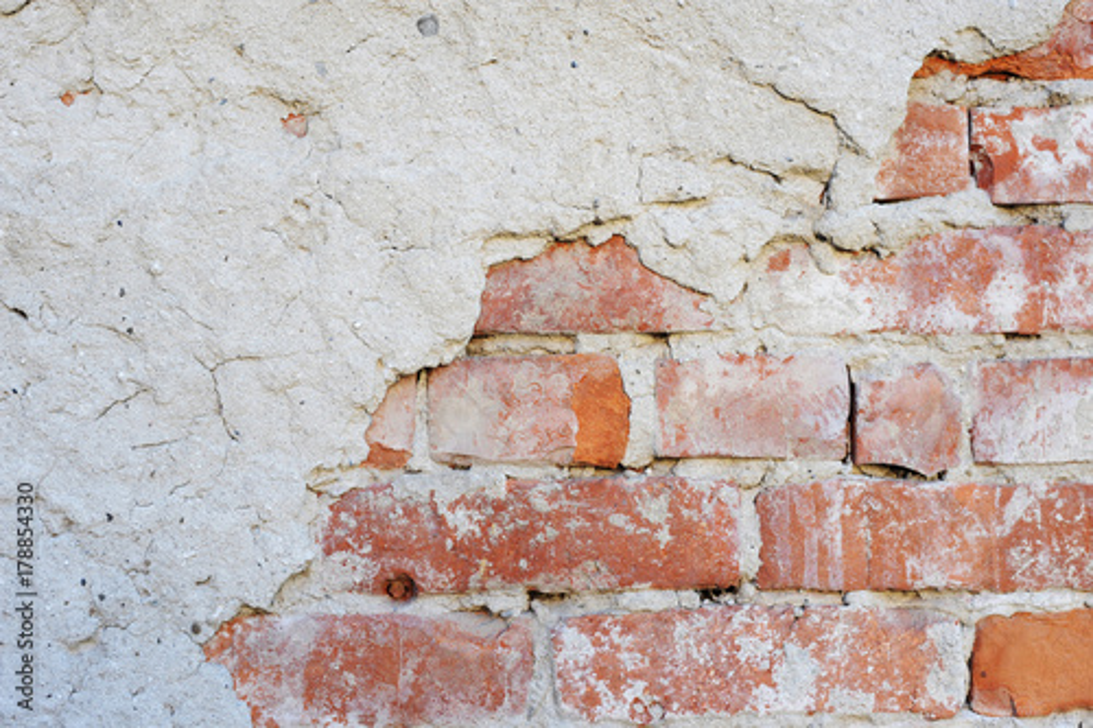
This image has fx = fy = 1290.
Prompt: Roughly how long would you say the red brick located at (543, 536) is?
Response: 24.7 centimeters

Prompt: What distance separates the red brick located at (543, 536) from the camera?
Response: 77.4 centimeters

